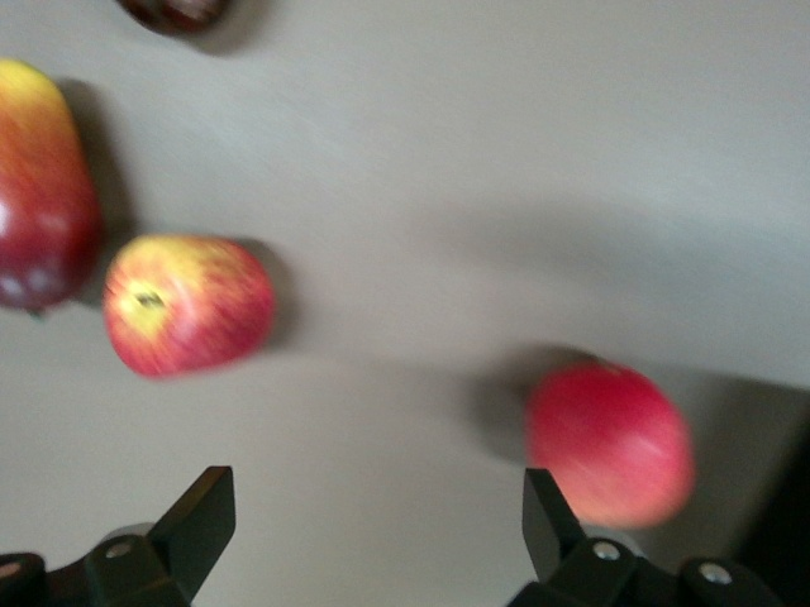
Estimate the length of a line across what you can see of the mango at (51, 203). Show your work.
Real size ≈ 10.8 cm
Edge pixels: (51, 81), (51, 305)
Apparent size = 305 - 81 = 224 px
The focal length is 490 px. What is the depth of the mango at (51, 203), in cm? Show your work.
Distance from the camera = focal length · real size / apparent size = 490 · 10.8 / 224 = 23.6 cm
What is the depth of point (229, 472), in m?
0.150
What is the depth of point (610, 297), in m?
0.268
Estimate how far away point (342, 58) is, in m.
0.244
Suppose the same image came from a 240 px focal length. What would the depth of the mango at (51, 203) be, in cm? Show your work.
Distance from the camera = focal length · real size / apparent size = 240 · 10.8 / 224 = 11.6 cm
